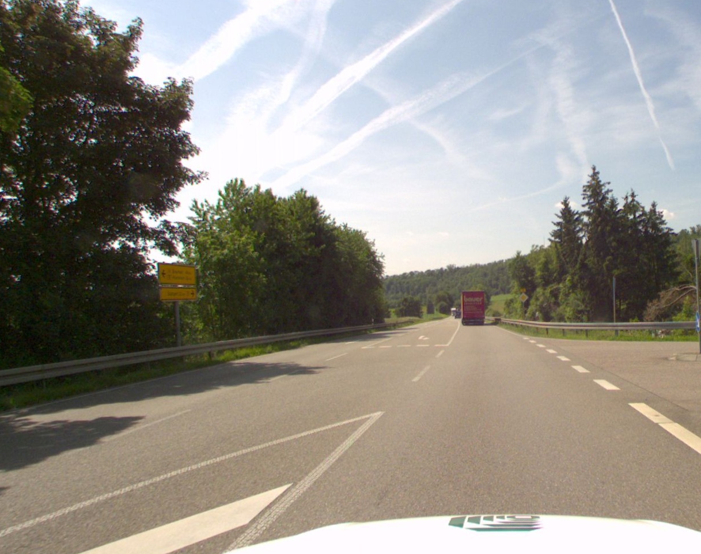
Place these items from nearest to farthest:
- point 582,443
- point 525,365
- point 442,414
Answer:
point 582,443 < point 442,414 < point 525,365

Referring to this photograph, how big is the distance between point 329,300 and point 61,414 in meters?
36.7

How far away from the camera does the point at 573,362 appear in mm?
14212

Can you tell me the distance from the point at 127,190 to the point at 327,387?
33.2ft

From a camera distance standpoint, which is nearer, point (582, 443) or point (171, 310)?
point (582, 443)

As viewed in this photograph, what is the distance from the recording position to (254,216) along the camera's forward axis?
123 ft

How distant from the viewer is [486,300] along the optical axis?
60.9m

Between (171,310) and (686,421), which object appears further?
(171,310)

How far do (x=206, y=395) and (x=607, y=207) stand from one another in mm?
41784

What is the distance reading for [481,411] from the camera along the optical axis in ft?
25.7

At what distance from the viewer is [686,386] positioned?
909 cm

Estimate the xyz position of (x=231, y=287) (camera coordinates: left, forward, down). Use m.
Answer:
(5.70, 31.27, 0.59)

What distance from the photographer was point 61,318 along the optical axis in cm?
1810

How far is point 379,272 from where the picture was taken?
63.7 m

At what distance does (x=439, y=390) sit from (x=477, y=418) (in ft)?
8.96

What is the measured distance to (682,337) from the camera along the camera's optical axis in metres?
21.0

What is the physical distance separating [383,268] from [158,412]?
2300 inches

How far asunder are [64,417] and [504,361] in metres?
9.98

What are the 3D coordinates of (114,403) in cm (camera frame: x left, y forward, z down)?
(420, 1175, 238)

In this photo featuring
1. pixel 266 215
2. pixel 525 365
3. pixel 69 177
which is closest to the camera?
pixel 525 365

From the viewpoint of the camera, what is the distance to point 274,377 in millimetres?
14050

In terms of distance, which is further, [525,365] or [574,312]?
[574,312]

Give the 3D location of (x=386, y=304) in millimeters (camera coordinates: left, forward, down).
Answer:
(-5648, 80130, 3951)
